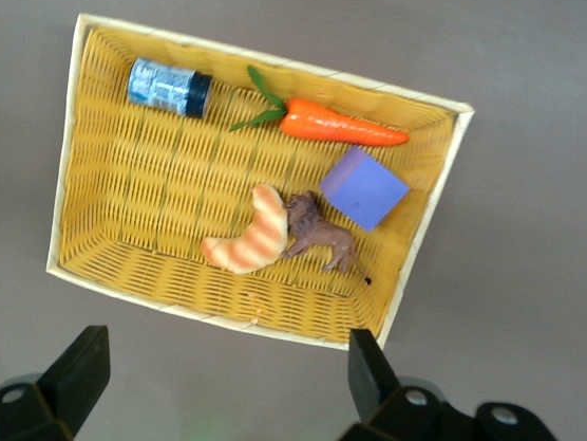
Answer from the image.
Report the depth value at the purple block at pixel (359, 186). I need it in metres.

0.415 metres

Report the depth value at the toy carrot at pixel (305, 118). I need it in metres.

0.425 metres

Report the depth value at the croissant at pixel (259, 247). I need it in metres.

0.460 metres

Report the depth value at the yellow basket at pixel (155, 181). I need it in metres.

0.481 metres

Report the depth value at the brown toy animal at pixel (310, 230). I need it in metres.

0.459 metres

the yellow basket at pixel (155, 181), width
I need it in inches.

15.1 inches

